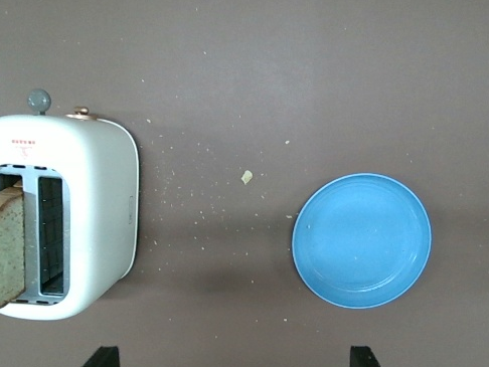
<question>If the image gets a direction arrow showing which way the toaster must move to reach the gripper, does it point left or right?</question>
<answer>right</answer>
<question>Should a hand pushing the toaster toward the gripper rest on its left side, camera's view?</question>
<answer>yes</answer>
